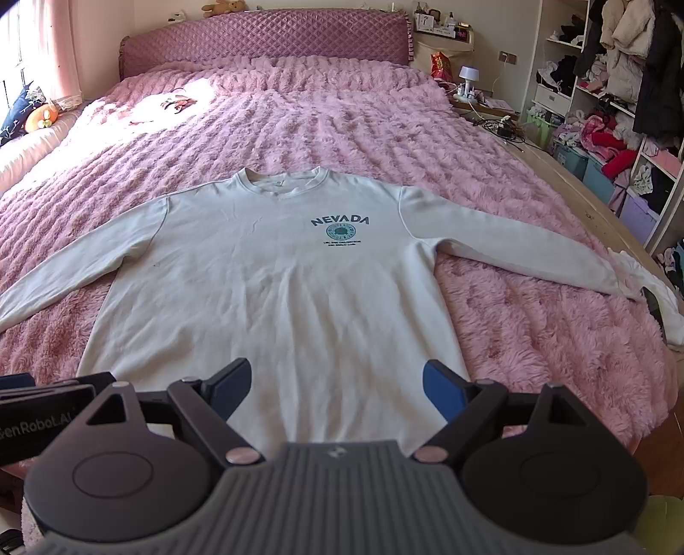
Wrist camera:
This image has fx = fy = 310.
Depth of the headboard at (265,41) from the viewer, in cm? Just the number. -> 155.9
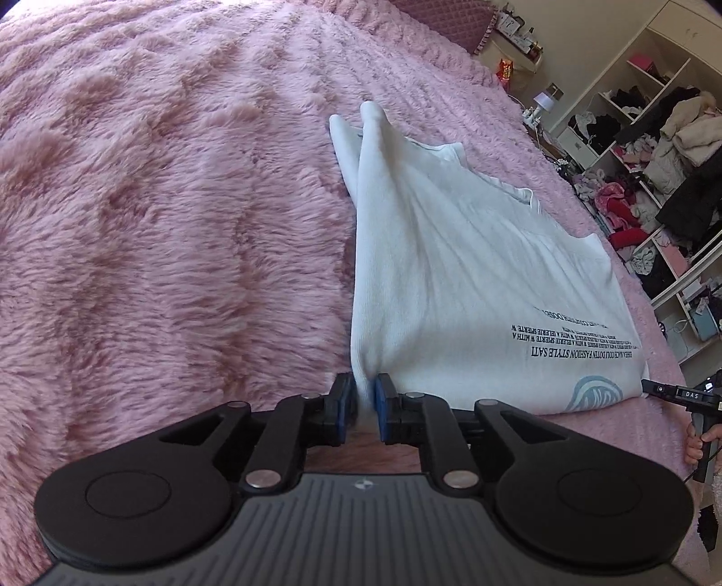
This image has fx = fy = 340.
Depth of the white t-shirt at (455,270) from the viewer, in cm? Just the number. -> 22.2
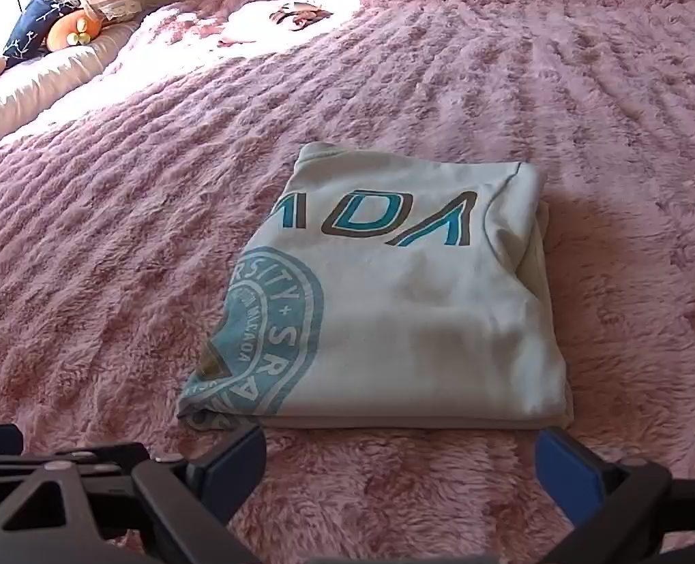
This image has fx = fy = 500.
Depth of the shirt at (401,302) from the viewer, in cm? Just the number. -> 32.1
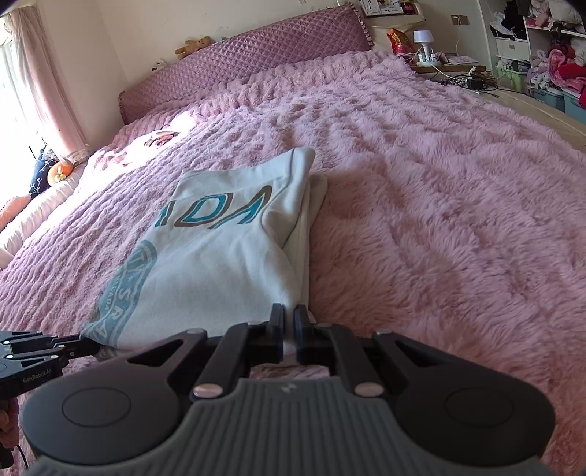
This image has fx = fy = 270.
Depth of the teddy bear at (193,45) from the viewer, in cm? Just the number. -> 165.4
